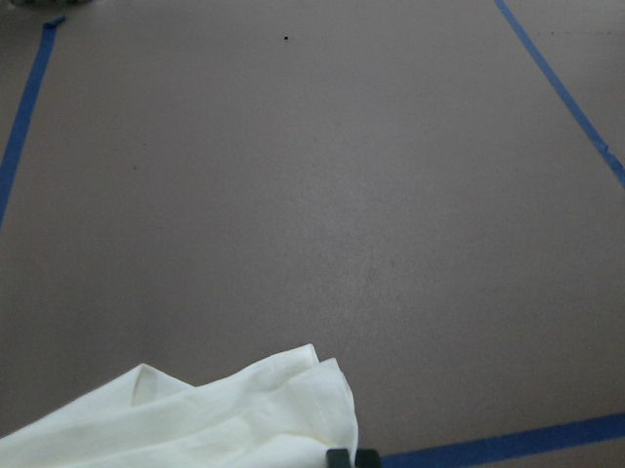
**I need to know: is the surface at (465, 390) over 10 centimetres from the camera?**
Yes.

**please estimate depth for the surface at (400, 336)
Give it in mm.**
229 millimetres.

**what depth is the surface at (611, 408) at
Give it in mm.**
216 millimetres.

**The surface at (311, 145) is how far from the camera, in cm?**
31 centimetres.

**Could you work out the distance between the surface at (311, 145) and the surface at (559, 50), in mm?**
264 millimetres.

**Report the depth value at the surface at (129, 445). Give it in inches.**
7 inches.

